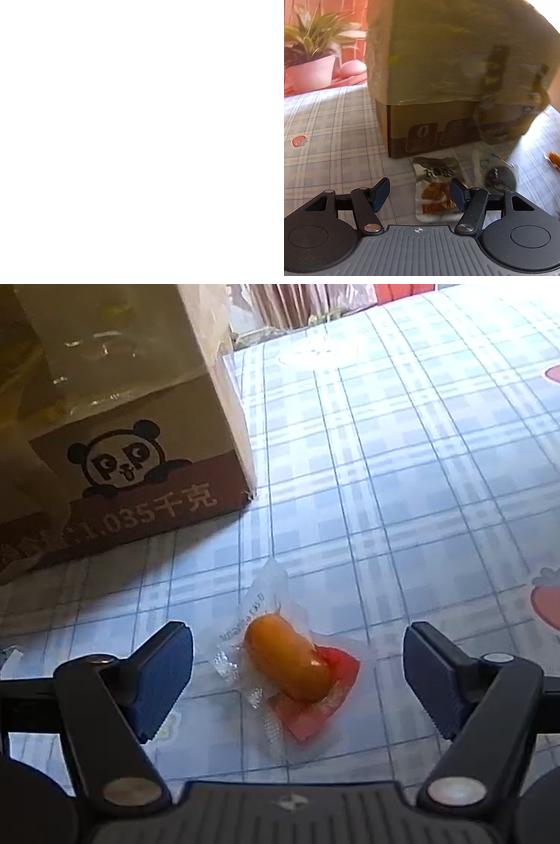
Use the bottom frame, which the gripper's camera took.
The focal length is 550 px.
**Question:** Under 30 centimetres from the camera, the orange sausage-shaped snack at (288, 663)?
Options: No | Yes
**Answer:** Yes

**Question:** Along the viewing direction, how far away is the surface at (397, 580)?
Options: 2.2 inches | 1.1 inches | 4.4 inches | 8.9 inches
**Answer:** 8.9 inches

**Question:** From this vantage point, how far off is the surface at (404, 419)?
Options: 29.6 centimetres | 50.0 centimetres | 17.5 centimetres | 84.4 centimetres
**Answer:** 29.6 centimetres

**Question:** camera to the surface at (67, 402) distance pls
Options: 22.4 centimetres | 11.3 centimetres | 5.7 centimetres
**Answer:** 22.4 centimetres

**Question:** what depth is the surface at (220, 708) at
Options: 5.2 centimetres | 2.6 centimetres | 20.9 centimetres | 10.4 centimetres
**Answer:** 20.9 centimetres

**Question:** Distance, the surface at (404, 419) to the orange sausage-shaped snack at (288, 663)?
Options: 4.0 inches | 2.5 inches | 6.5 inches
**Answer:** 6.5 inches

